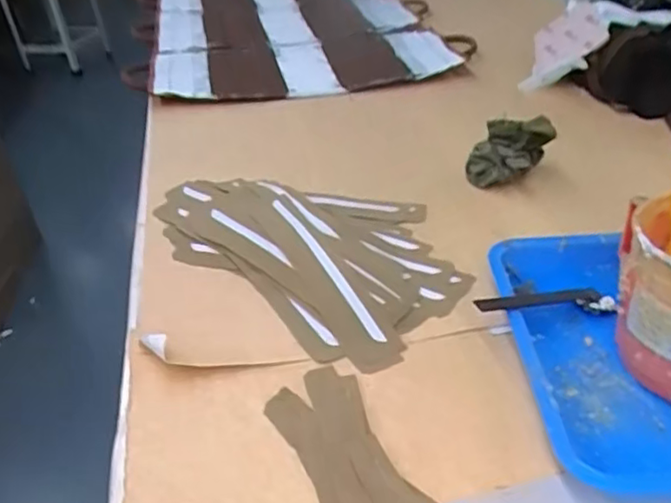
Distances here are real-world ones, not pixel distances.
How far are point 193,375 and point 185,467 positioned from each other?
8.9 centimetres

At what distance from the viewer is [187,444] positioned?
47.7 centimetres

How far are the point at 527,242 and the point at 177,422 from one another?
0.359 meters

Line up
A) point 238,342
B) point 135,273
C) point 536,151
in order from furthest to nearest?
point 536,151 → point 135,273 → point 238,342

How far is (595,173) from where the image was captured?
0.865 m

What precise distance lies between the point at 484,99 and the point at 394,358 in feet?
2.398

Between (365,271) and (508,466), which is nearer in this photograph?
(508,466)

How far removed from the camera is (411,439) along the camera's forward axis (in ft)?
1.577

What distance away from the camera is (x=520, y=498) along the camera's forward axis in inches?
17.26

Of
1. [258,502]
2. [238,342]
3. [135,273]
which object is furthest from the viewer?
[135,273]

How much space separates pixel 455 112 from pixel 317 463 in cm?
83.4

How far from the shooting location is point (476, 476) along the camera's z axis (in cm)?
45.0

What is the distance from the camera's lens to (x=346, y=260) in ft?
1.963

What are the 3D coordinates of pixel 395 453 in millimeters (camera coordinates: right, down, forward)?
(44, 149, 472)

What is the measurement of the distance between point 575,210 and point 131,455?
60.4 cm

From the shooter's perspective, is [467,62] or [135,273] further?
[467,62]

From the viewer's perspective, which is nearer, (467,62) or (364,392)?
(364,392)

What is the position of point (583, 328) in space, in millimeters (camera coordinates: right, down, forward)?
(218, 67, 561)

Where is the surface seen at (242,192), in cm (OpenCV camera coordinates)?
(-10.8, -6.8, 74.3)

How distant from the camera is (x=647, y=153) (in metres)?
0.858

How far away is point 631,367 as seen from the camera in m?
0.507

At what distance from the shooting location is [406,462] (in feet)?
1.527

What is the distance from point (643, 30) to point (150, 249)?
718 mm
